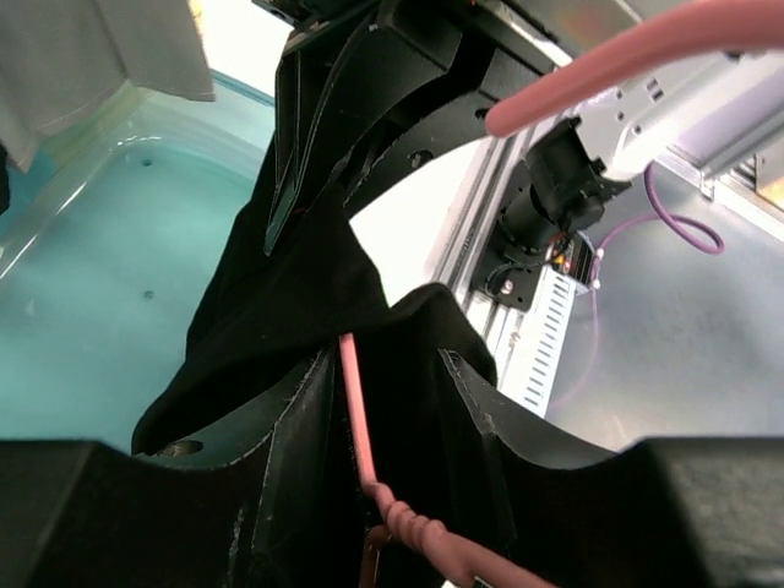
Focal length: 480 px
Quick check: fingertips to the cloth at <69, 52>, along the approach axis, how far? 18.0 cm.
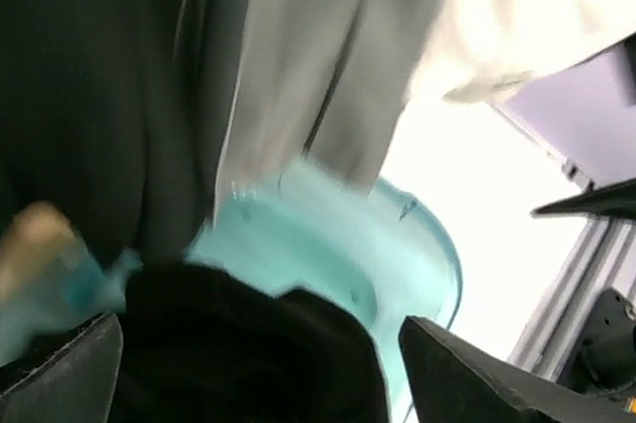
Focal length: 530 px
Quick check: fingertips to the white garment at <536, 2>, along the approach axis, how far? 15.7 cm.
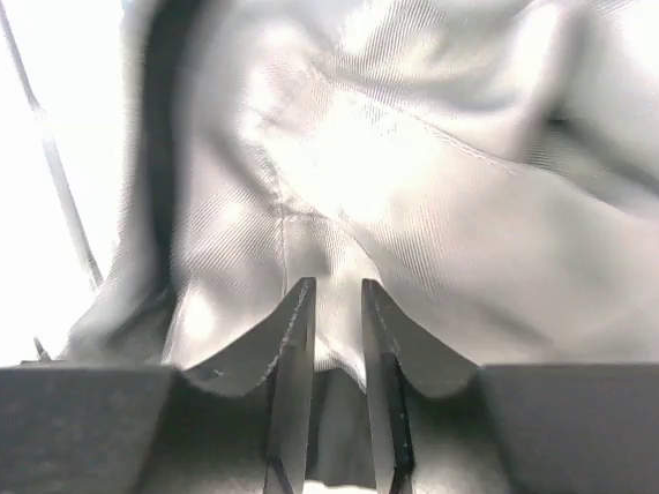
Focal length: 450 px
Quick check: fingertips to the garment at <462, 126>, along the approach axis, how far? 3.0 cm.
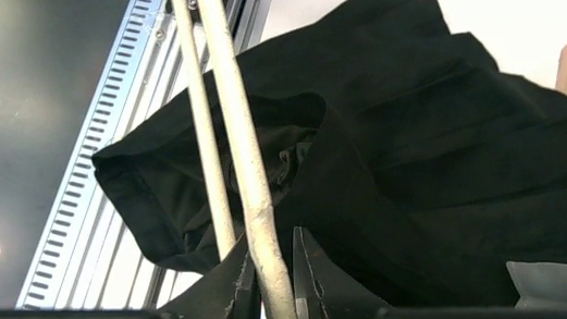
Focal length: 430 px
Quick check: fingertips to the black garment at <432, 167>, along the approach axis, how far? 15.7 cm.
